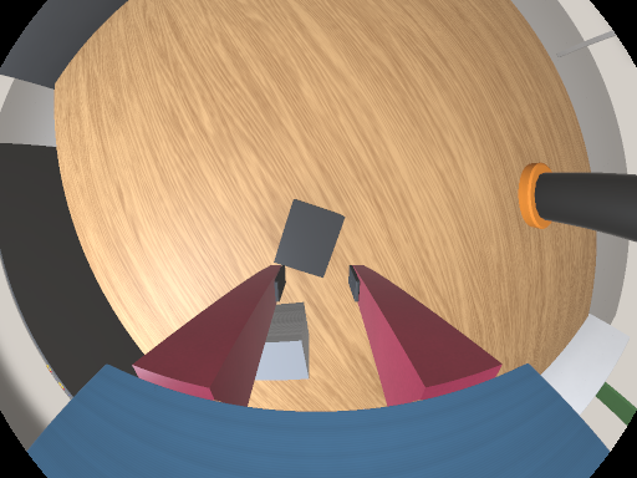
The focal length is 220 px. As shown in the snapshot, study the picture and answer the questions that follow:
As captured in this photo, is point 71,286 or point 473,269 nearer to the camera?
point 473,269

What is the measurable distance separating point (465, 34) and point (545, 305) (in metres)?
0.45

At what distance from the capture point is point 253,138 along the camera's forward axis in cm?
18.9

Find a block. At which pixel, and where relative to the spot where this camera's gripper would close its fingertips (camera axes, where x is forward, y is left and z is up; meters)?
(309, 238), offset (0.043, 0.007, 0.022)

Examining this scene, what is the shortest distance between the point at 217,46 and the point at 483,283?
418 mm

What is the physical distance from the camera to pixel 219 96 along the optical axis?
178 millimetres

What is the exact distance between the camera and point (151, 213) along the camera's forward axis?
19.7 cm

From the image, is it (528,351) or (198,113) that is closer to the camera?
(198,113)

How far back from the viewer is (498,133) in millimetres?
190

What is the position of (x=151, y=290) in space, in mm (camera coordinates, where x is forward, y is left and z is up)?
(214, 202, -62)

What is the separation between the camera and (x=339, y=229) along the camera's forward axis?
176 mm

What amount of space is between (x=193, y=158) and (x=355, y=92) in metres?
0.17

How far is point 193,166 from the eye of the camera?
0.626 feet

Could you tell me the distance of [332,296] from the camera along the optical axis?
21.9 centimetres

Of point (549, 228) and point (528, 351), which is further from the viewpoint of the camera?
point (528, 351)

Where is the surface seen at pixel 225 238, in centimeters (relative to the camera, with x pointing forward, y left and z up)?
(20.5, 9.0, 0.1)

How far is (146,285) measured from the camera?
21.3 centimetres

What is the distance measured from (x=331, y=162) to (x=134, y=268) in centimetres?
25.8
